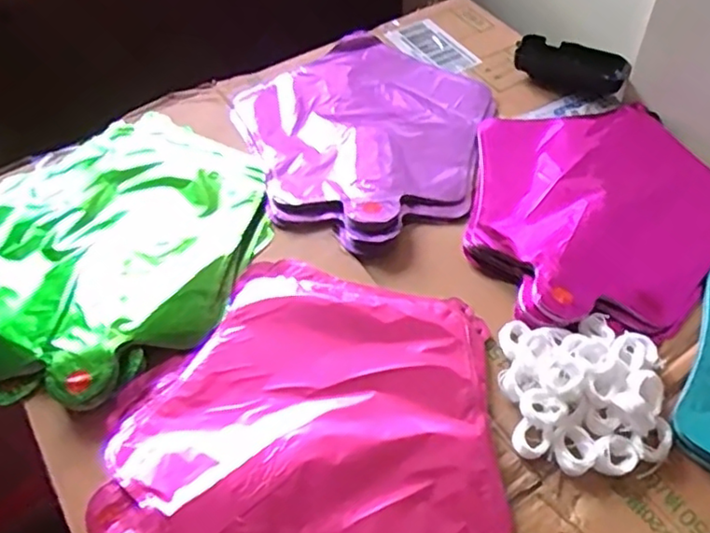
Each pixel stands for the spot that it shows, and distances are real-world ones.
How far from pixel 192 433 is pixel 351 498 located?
0.358 feet

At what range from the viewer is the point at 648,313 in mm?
476

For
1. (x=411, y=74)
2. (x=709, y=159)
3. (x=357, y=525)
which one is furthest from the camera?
(x=411, y=74)

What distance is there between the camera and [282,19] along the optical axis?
1075mm

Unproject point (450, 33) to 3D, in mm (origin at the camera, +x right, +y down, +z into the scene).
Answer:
(114, -279, 755)

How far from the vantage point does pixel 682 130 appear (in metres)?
0.598

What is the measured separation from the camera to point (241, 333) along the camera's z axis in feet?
1.574

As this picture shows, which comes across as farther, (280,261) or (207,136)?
(207,136)

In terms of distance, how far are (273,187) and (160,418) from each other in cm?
21.9

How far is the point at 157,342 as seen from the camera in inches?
18.47

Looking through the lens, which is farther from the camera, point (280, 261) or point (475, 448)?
point (280, 261)

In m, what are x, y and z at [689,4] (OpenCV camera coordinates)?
(0.310, -0.243, 0.570)

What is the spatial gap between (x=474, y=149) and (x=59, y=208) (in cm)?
36.5

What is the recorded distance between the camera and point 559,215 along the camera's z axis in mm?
522

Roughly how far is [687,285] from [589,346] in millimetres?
122

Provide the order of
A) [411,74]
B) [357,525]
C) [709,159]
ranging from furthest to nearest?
[411,74], [709,159], [357,525]

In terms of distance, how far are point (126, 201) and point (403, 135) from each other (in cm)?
25.0

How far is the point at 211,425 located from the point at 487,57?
0.490 m

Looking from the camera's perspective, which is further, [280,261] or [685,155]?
[685,155]

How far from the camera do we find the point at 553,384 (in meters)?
0.424

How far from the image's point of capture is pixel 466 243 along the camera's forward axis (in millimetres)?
520

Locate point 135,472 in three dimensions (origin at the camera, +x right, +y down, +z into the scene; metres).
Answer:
(-0.132, 0.125, 0.411)

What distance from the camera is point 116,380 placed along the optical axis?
1.486ft
